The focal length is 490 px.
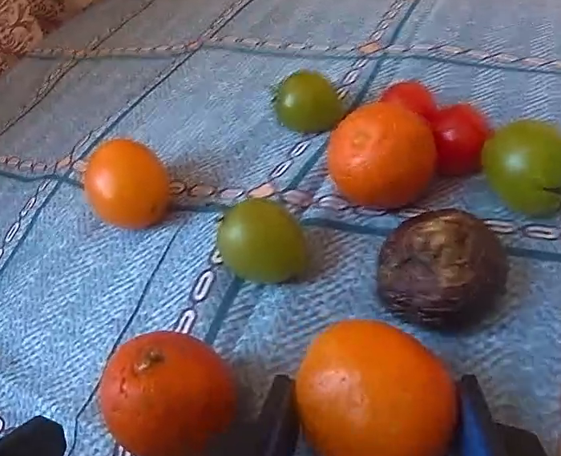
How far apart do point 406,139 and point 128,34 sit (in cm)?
31.0

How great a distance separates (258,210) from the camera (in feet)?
0.517

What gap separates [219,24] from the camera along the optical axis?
338 millimetres

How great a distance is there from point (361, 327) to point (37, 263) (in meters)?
0.160

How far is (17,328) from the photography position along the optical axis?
0.595 feet

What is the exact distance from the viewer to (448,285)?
127 millimetres

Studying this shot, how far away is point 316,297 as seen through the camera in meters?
0.158

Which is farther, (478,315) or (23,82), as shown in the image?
(23,82)

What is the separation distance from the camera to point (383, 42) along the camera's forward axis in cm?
27.2

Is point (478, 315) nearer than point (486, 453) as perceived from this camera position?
No

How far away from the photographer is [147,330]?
16.7 centimetres

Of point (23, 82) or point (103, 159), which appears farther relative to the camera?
point (23, 82)

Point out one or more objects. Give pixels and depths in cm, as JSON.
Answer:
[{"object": "dark wrinkled fruit", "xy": [443, 268], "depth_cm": 12.9}]

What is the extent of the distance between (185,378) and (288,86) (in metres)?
0.141

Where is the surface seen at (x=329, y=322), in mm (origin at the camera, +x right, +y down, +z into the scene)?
(15, 29, 150)

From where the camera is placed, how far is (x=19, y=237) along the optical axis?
0.725 feet

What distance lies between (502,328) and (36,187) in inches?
9.34

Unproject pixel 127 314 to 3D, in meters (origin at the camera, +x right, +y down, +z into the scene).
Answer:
(-0.057, 0.030, 0.174)
